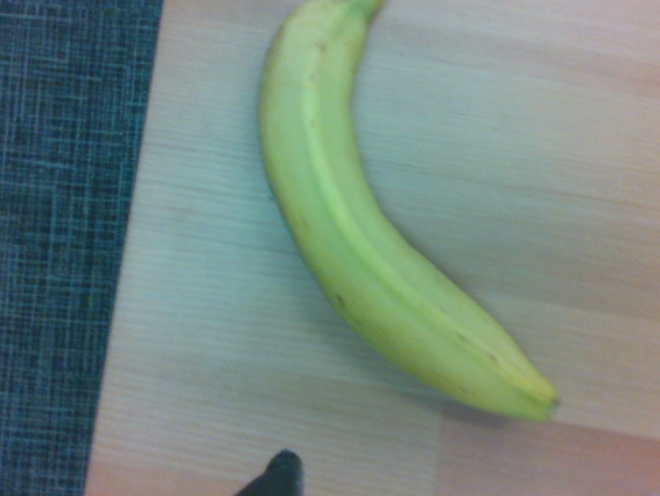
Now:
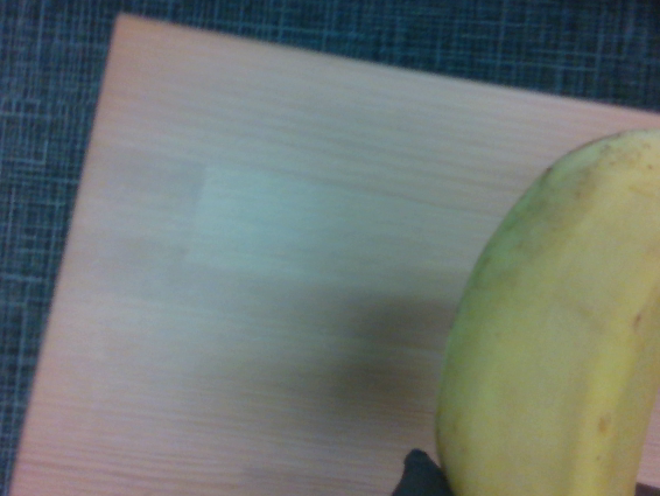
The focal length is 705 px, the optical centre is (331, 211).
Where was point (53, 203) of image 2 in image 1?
[76, 97]
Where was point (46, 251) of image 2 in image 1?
[72, 140]
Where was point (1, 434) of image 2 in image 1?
[34, 306]
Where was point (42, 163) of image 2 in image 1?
[65, 62]
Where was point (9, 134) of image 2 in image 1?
[35, 34]
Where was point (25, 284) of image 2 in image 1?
[53, 169]
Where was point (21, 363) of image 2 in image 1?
[51, 241]
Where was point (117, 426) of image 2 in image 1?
[212, 116]
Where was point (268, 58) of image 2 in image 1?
out of view
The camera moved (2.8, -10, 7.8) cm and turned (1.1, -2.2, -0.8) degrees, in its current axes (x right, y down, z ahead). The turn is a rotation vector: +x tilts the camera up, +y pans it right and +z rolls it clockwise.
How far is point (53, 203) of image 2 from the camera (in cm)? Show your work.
Same point in image 1: (76, 97)
Lens distortion: small
With the camera's turn undone = (76, 97) rotated by (-1.1, 2.2, 0.8) degrees = (108, 109)
Disparity in y = 109 - 203 = -94 px
Pixels from centre = 109 - 211 = -102 px
Depth = (focal length * move down - pixels from centre * move ahead) / disparity = (705 * (-10) - (-102) * 7.8) / (-94) = (-7050 - (-795.6)) / (-94) = -6254.4 / (-94) = 66.5 cm
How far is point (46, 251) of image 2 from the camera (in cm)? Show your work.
Same point in image 1: (72, 140)
Lens distortion: small
With the camera's turn undone = (72, 140) rotated by (-1.1, 2.2, 0.8) degrees = (104, 151)
Disparity in y = 151 - 251 = -100 px
Pixels from centre = 151 - 211 = -60 px
Depth = (focal length * move down - pixels from centre * move ahead) / disparity = (705 * (-10) - (-60) * 7.8) / (-100) = (-7050 - (-468)) / (-100) = -6582 / (-100) = 65.8 cm
